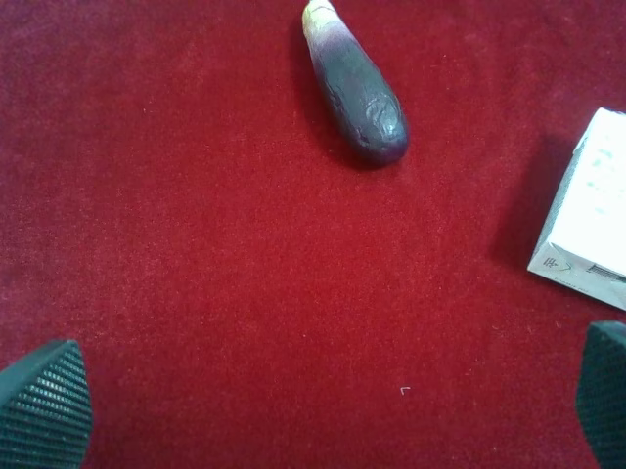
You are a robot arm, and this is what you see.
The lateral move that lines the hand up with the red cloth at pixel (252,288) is 1.6 inches left.
